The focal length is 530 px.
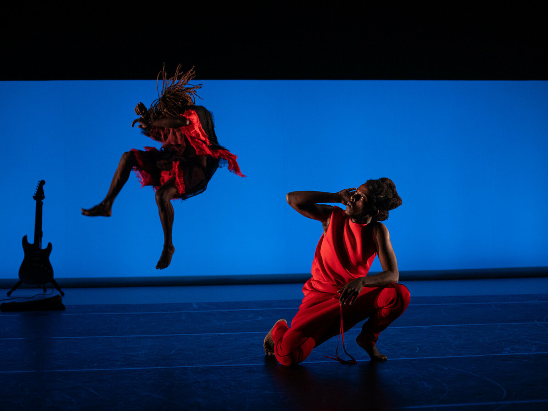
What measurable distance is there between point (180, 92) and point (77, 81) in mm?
3838

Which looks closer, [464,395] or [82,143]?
[464,395]

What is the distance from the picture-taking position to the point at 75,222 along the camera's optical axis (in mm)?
5834

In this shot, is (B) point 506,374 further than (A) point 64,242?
No

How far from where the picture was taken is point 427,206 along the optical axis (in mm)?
6033

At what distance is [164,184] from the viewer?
8.42 ft

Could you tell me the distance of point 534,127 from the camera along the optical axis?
20.2ft

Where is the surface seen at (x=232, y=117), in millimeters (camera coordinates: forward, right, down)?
(5949, -462, -986)

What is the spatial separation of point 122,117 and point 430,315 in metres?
3.83

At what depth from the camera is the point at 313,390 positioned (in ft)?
7.48

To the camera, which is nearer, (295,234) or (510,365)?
(510,365)

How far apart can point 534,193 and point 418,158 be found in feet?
4.69

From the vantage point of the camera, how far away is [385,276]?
2513mm

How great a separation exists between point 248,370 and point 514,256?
462cm

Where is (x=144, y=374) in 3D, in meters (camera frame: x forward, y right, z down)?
(2.56, -0.62, 0.81)

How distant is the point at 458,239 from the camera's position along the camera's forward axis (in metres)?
6.09

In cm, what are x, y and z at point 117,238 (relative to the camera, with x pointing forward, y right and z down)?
(586, -172, 36)

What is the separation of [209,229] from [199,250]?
26cm

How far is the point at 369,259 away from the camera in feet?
8.77

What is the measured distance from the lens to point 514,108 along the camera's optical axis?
242 inches

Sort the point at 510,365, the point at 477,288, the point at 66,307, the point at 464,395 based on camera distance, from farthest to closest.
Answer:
the point at 477,288 > the point at 66,307 > the point at 510,365 > the point at 464,395

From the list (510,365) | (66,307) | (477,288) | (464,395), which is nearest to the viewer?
(464,395)

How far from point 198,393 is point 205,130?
1260 mm
